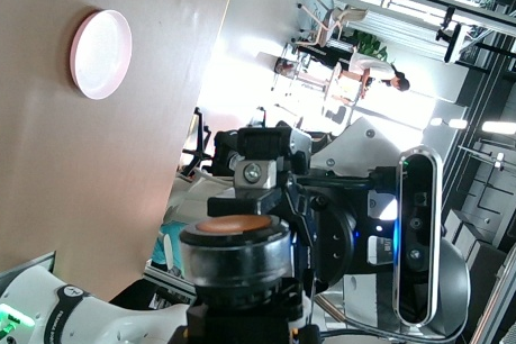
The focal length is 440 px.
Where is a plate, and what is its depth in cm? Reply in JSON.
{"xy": [102, 41], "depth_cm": 85.5}
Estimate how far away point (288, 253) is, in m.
0.149
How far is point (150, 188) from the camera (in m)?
1.343
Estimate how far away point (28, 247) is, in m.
0.882
